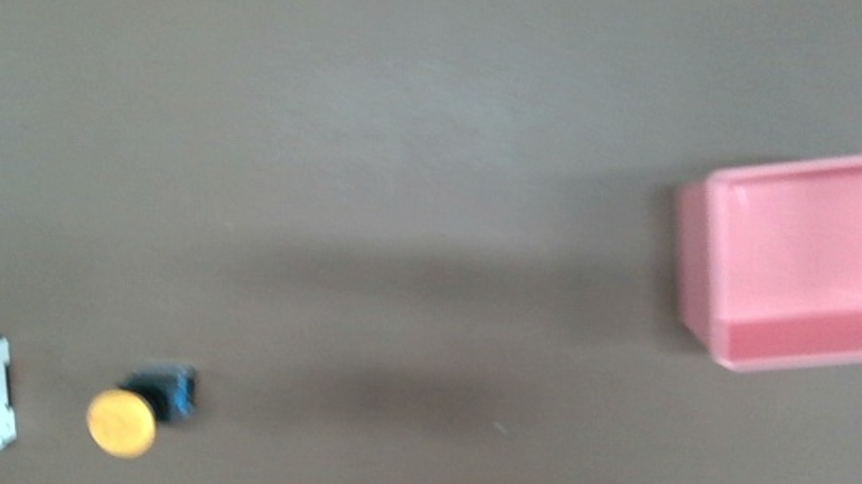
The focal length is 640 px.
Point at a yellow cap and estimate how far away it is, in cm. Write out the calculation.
Position in the image: (119, 418)
Opposite edges: (121, 390), (121, 456)
Size in pixels = 456 - 390 = 66 px
Actual size ≈ 3.8 cm
Depth = focal length * actual size / size in pixels = 640 * 3.8 / 66 = 36.8 cm
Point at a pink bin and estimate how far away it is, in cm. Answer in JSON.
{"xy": [793, 249], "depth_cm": 40.4}
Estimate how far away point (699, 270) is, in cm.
37.7
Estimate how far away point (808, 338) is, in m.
0.376
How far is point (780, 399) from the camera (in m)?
0.422
